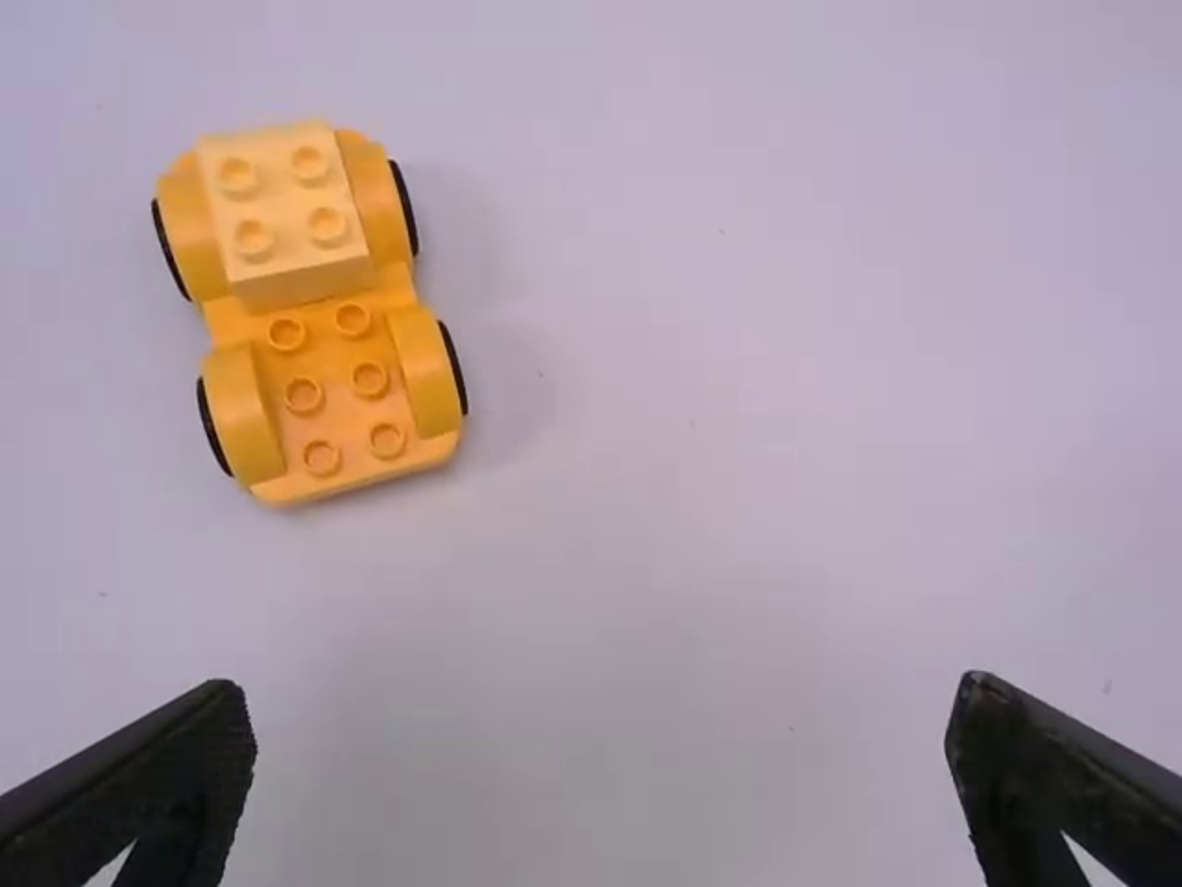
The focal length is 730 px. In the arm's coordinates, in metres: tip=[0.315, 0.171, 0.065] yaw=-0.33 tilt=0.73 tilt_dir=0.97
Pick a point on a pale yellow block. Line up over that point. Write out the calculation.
Pale yellow block: pixel (283, 207)
Where the gripper would land: (510, 676)
Error right in the picture ≈ -0.058 m
Error up in the picture ≈ 0.106 m
Picture right, in the arm's axes = (cos(yaw), sin(yaw)) = (cos(-0.33), sin(-0.33)) = (0.946, -0.324)
Picture up, in the arm's axes = (-sin(yaw), cos(yaw)) = (0.324, 0.946)
Move = error right · picture right + error up · picture up = -0.058 · (0.946, -0.324) + 0.106 · (0.324, 0.946) = (-0.021, 0.119) m
Goal = tip + move = (0.315, 0.171) + (-0.021, 0.119) = (0.294, 0.290) m
Distance to move = √((-0.021)² + 0.119²) = 0.121 m
Lined up before the move (within 0.02 m)? 0.121 ≥ 0.02, so no
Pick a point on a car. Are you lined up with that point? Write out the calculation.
Car: pixel (335, 396)
Where the gripper would land: (510, 676)
Error right in the picture ≈ -0.046 m
Error up in the picture ≈ 0.068 m
Picture right, in the arm's axes = (cos(yaw), sin(yaw)) = (cos(-0.33), sin(-0.33)) = (0.946, -0.324)
Picture up, in the arm's axes = (-sin(yaw), cos(yaw)) = (0.324, 0.946)
Move = error right · picture right + error up · picture up = -0.046 · (0.946, -0.324) + 0.068 · (0.324, 0.946) = (-0.021, 0.079) m
Goal = tip + move = (0.315, 0.171) + (-0.021, 0.079) = (0.294, 0.250) m
Distance to move = √((-0.021)² + 0.079²) = 0.082 m
Lined up (within 0.02 m)? 0.082 ≥ 0.02, so no
